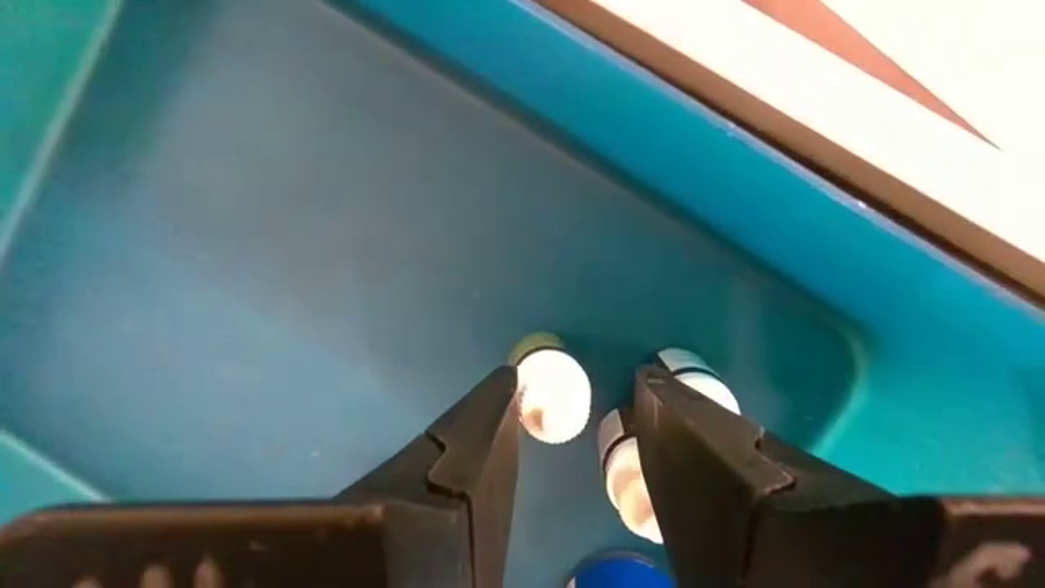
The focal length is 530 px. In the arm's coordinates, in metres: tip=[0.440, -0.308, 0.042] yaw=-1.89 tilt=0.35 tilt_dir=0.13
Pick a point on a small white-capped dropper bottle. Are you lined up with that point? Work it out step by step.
Small white-capped dropper bottle: at (551, 392)
Going straight down, the gripper lands at: (580, 382)
Error right in the picture ≈ -0.007 m
Error up in the picture ≈ -0.002 m
Picture right, in the arm's axes = (cos(yaw), sin(yaw)) = (cos(-1.89), sin(-1.89)) = (-0.314, -0.949)
Picture up, in the arm's axes = (-sin(yaw), cos(yaw)) = (0.949, -0.314)
Move = error right · picture right + error up · picture up = -0.007 · (-0.314, -0.949) + (-0.002) · (0.949, -0.314) = (0.000, 0.007) m
Goal = tip + move = (0.440, -0.308) + (0.000, 0.007) = (0.440, -0.301) m
Length of the move = √(0.000² + 0.007²) = 0.007 m
Lined up (within 0.02 m)? 0.007 < 0.02, so yes
